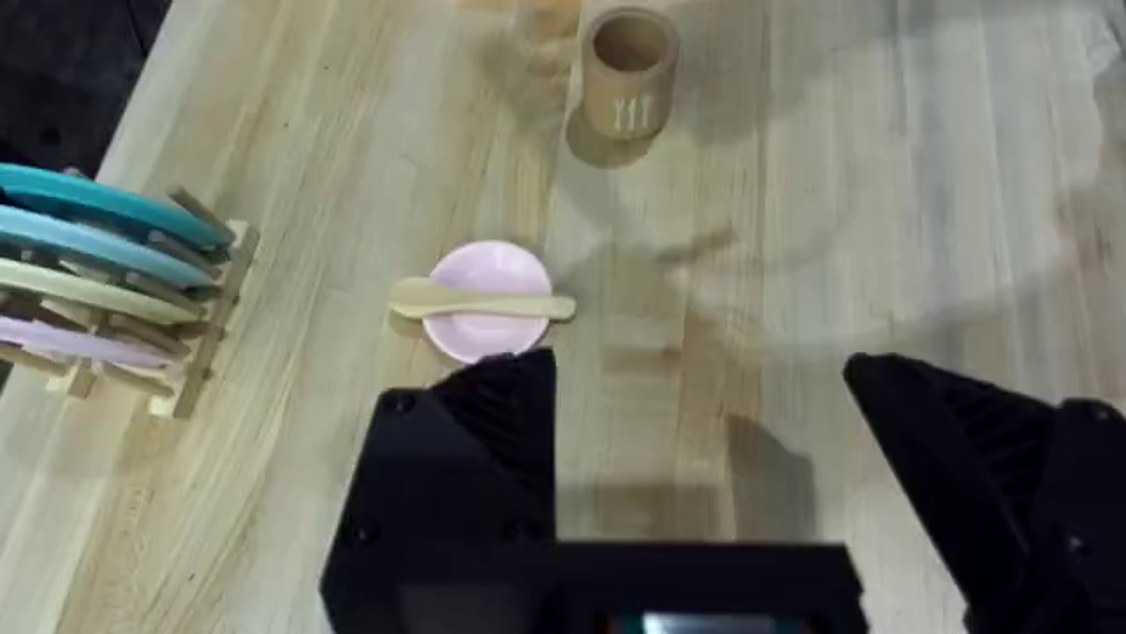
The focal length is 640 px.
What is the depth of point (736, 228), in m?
0.404
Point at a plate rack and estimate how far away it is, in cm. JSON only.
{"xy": [106, 265], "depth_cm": 31.1}
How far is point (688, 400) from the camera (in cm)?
36.7
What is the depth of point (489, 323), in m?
0.383
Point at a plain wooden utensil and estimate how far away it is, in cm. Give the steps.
Position in the image: (484, 303)
Endpoints: (389, 298), (574, 300)
Size in the image = √((574 - 389)² + (300 - 298)²) = 185 px
Real size ≈ 10.9 cm
Depth = focal length × real size / size in the image = 640 × 10.9 / 185 = 37.7 cm
